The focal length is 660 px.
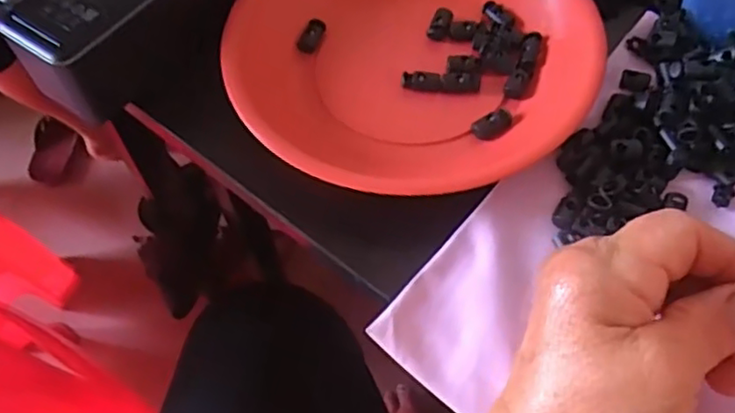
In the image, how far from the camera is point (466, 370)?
27.5 cm

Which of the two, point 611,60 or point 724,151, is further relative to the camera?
point 611,60

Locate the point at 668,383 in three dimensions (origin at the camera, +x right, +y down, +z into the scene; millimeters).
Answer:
(89, 52, 190)

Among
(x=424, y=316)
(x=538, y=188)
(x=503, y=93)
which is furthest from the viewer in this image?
(x=503, y=93)

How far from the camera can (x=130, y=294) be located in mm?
1223

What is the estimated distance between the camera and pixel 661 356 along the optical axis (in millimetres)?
192

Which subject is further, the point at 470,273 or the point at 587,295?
the point at 470,273

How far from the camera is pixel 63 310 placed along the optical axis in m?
1.116

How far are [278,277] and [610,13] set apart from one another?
0.340 metres

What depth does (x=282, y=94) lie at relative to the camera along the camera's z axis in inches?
13.58

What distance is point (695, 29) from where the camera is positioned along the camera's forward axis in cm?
34.9

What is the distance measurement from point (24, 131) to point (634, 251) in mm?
1547

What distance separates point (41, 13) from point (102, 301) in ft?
3.142

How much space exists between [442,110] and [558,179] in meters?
0.073

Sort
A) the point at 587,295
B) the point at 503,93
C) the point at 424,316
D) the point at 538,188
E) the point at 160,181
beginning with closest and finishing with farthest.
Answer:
1. the point at 587,295
2. the point at 424,316
3. the point at 538,188
4. the point at 503,93
5. the point at 160,181

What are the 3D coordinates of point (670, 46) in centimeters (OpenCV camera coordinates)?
(16.1, -8.5, 34.5)

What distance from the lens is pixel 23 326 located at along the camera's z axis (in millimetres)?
1035

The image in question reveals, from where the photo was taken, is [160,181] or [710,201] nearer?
[710,201]

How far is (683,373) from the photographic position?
195 millimetres

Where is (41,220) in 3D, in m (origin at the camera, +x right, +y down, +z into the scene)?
(-0.593, 0.026, 1.221)

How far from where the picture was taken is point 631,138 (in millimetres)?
317

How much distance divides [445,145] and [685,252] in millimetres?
143

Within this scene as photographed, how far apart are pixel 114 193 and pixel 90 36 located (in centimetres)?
101.2
